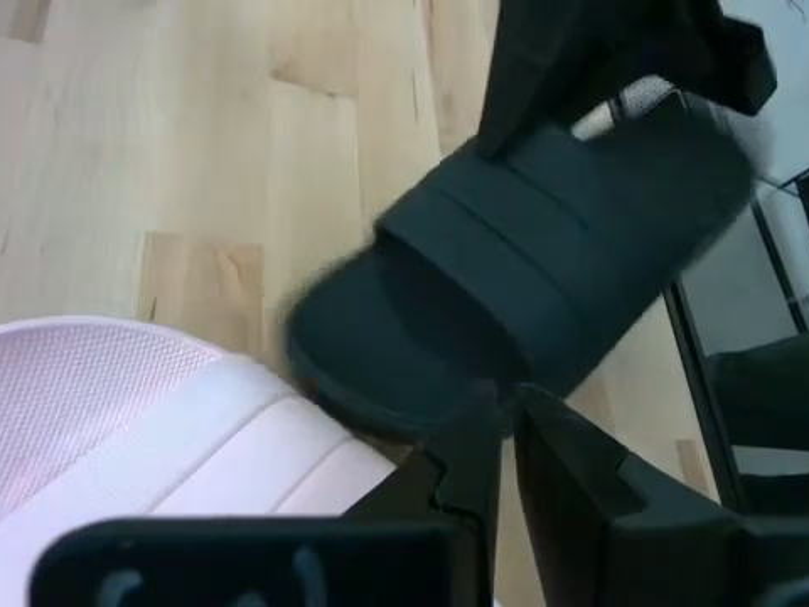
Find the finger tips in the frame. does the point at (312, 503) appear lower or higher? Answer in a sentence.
In the frame, the point at (312, 503) appears lower than the finger tips.
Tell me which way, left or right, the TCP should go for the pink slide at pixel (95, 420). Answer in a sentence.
To line up with the pink slide at pixel (95, 420), the gripper must shift left.
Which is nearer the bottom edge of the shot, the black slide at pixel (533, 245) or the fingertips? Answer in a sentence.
The fingertips are nearer the bottom of the shot than the black slide at pixel (533, 245).
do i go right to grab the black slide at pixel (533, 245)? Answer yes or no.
Yes.
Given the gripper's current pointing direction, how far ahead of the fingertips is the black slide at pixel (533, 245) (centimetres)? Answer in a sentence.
The axial distance from the jaws to the black slide at pixel (533, 245) is 8.4 centimetres.
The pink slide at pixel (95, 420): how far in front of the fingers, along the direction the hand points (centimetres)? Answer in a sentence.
The remaining forward travel before the fingers are even with the pink slide at pixel (95, 420) is 4.6 centimetres.
